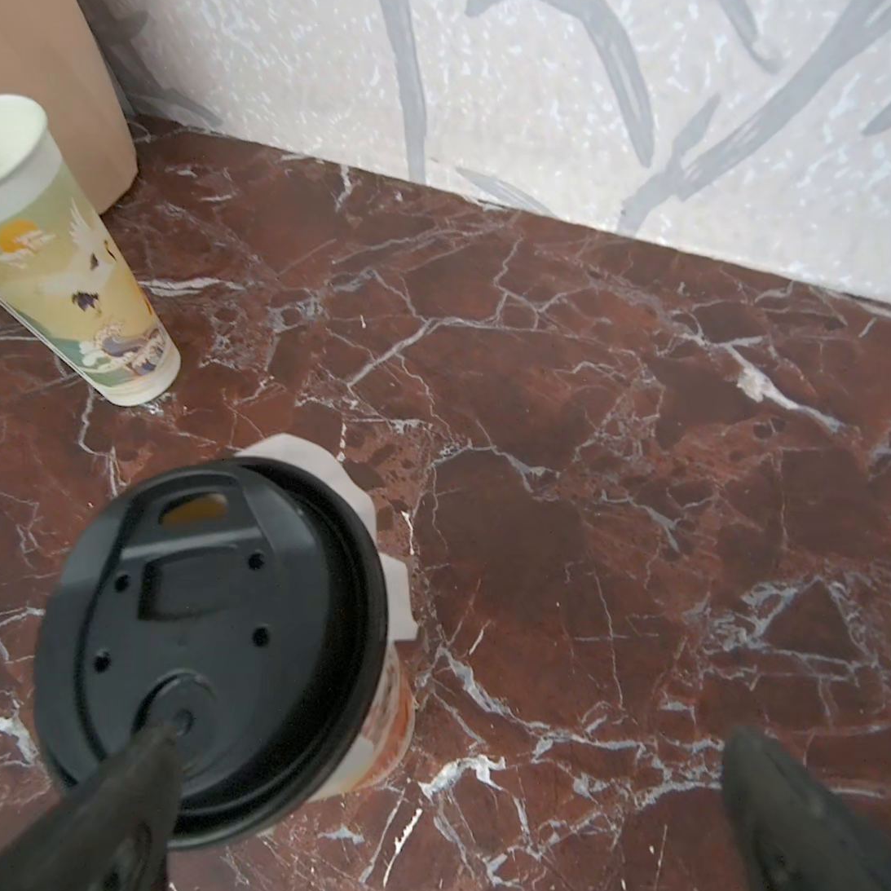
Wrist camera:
1. Gripper aimed at the black lid, within 2.4 cm?
a) No
b) Yes
a
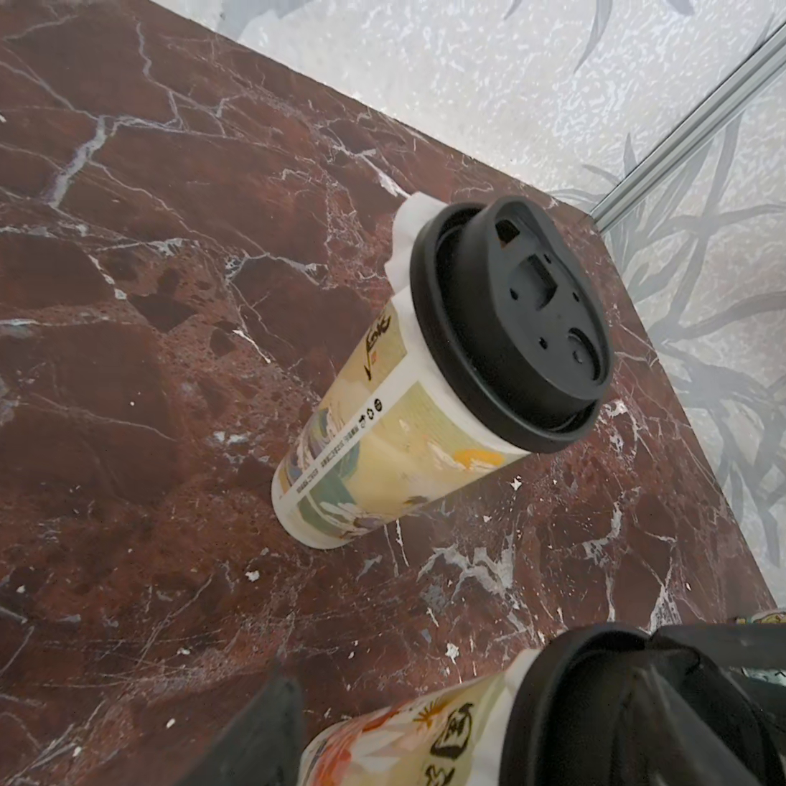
2. Gripper aimed at the black lid at (510, 312), within 2.8 cm?
a) Yes
b) No
b
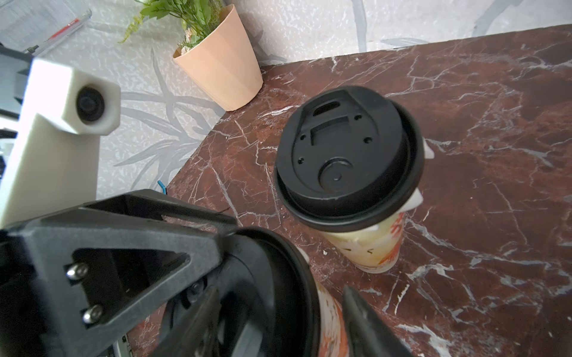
3. Gripper aimed at the black lid at (348, 166), within 4 cm?
a) Yes
b) No
b
